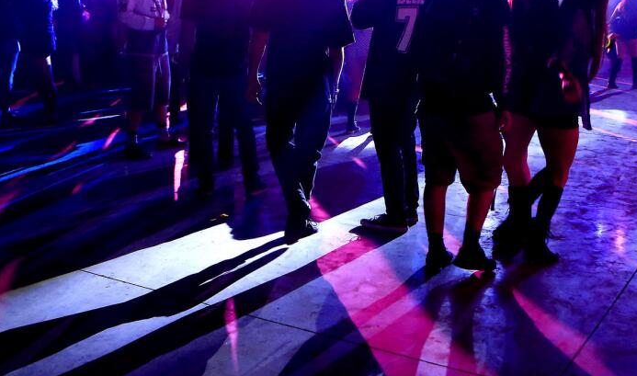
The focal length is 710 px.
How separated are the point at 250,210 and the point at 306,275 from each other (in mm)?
1375

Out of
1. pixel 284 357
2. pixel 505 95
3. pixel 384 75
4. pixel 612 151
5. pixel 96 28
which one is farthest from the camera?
pixel 96 28

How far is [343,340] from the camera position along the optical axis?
3.67 meters

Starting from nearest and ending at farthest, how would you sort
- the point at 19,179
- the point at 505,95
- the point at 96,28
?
the point at 505,95 < the point at 19,179 < the point at 96,28

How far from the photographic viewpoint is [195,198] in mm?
5972

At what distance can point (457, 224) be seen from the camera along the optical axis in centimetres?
554

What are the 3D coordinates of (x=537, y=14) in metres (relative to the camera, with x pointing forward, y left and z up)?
(4.43, -1.34, 1.07)

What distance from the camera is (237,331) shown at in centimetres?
374

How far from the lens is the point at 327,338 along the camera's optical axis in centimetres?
368

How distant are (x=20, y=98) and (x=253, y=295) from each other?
26.5 feet

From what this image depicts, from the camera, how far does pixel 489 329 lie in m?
3.86

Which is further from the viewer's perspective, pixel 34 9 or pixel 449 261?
pixel 34 9

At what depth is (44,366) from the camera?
335cm

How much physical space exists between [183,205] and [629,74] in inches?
464

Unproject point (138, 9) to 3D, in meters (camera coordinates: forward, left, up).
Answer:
(6.93, 1.79, 1.77)

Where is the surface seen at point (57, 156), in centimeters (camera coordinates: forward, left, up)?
(730, 273, 33)

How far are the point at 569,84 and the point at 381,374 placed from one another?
2150 mm

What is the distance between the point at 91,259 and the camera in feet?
15.3

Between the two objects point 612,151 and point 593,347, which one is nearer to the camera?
point 593,347

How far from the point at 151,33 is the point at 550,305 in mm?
4719

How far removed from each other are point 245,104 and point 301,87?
39.4 inches

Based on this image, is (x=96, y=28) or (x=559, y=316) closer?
(x=559, y=316)

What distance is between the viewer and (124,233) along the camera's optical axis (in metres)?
5.12
